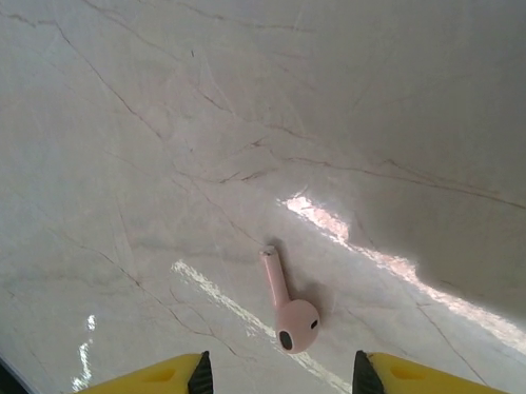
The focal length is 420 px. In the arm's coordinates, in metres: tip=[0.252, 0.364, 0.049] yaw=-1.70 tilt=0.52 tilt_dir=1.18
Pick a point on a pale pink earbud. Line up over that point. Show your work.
Pale pink earbud: at (297, 319)
Going straight down, the gripper lands at: (342, 299)
Gap right in the image ≈ -0.011 m
Gap up in the image ≈ -0.004 m
Image right, in the arm's axes = (cos(yaw), sin(yaw)) = (cos(-1.70), sin(-1.70)) = (-0.129, -0.992)
Image up, in the arm's axes = (-sin(yaw), cos(yaw)) = (0.992, -0.129)
Move = gap right × image right + gap up × image up = -0.011 × (-0.129, -0.992) + (-0.004) × (0.992, -0.129) = (-0.003, 0.011) m
New position = tip + move = (0.252, 0.364) + (-0.003, 0.011) = (0.249, 0.375) m
Distance to move = √((-0.003)² + 0.011²) = 0.011 m
Lined up before moving (within 0.02 m)? 0.011 < 0.02, so yes
